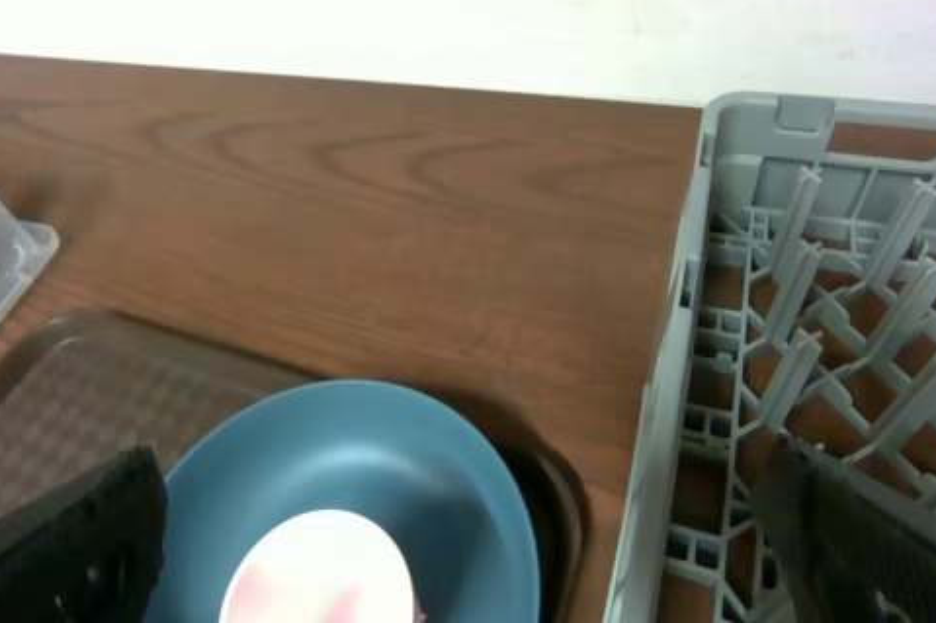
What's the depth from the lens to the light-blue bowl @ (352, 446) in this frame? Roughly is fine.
Roughly 0.35m.
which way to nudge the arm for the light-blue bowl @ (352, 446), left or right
The answer is left.
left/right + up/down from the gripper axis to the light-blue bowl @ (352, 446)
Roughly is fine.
The gripper should go 0.06m left and 0.17m down.
